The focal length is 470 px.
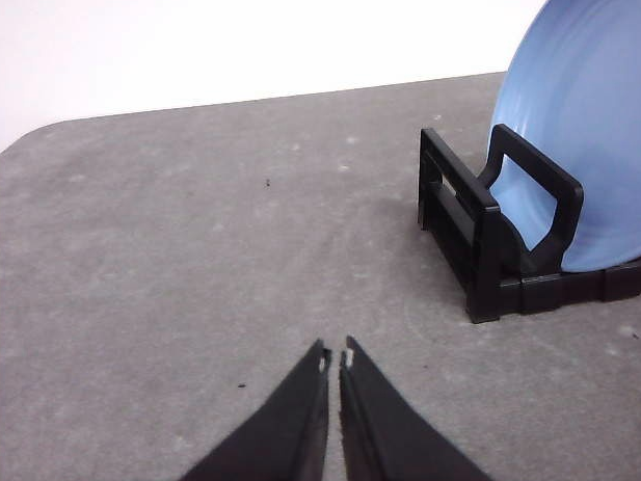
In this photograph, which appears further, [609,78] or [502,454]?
[609,78]

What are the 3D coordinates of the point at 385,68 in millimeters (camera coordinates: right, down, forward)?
(95, -251, 685)

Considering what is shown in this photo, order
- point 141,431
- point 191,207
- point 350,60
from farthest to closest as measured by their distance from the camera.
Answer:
point 350,60 > point 191,207 > point 141,431

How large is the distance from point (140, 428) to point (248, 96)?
1.776ft

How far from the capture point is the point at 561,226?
0.885 ft

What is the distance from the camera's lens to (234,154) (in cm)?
55.5

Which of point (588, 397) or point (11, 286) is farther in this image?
point (11, 286)

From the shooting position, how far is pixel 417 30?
0.660 m

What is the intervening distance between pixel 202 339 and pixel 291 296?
0.066 m

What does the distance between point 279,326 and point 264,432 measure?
0.230 meters

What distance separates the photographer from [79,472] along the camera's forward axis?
239mm

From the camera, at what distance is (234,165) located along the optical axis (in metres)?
0.525

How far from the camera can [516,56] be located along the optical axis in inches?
14.11

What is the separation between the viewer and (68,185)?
1.735 feet

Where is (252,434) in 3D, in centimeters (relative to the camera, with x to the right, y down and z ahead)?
(-1.1, 3.2, 7.9)

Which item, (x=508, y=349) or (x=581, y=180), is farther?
(x=581, y=180)

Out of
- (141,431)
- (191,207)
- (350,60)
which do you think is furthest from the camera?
(350,60)

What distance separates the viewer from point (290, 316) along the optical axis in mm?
315

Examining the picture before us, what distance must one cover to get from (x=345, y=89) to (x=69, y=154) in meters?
0.387

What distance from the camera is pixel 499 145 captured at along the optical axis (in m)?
0.341

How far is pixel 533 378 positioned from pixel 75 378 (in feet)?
0.873

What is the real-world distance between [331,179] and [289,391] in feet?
1.283

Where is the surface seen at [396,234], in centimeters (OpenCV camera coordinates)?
(6.2, -0.5, 38.3)
